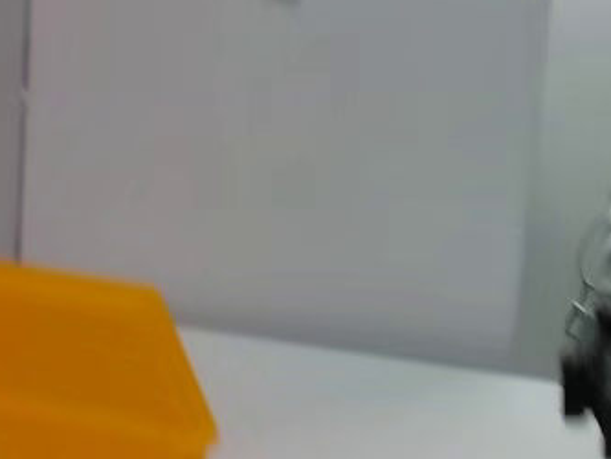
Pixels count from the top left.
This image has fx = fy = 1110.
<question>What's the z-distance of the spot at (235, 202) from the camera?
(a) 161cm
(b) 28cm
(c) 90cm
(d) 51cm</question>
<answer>(c)</answer>
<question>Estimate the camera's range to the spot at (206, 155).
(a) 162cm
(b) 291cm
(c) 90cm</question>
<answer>(c)</answer>
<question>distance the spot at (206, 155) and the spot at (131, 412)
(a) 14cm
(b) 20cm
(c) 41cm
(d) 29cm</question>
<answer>(c)</answer>
